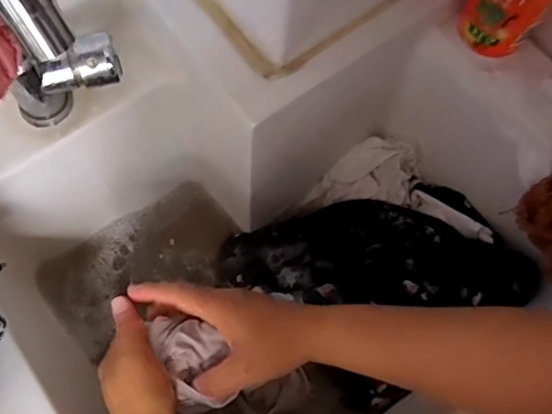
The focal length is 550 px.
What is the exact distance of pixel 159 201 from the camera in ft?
2.039

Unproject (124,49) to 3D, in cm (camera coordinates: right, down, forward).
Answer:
(-14.0, -14.4, 50.5)

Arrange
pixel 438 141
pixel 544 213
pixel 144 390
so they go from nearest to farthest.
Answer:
pixel 144 390
pixel 544 213
pixel 438 141

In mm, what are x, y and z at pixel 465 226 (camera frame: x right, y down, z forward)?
(187, 21, 562)

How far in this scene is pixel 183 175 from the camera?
0.624m

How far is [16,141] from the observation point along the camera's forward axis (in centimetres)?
47.9

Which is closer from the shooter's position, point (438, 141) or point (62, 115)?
point (62, 115)

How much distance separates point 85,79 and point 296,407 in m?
0.370

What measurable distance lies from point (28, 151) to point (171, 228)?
0.185 metres

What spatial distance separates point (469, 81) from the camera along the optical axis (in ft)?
1.685

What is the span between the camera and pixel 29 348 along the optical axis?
473mm

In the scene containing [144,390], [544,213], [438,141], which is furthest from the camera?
[438,141]

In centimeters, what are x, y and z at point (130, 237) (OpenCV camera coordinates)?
(-16.3, 3.5, 60.6)

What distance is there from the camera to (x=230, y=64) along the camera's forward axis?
0.470 m

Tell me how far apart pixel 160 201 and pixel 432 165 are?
0.301 meters

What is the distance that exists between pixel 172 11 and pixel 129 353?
0.972 ft

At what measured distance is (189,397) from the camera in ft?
1.372

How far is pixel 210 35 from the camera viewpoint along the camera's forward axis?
0.484 metres

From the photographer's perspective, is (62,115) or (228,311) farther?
(62,115)

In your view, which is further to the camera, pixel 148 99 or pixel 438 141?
pixel 438 141

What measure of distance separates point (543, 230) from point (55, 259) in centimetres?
47.9

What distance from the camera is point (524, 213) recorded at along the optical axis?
1.629 ft

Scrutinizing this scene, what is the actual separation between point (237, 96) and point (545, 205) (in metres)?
0.274
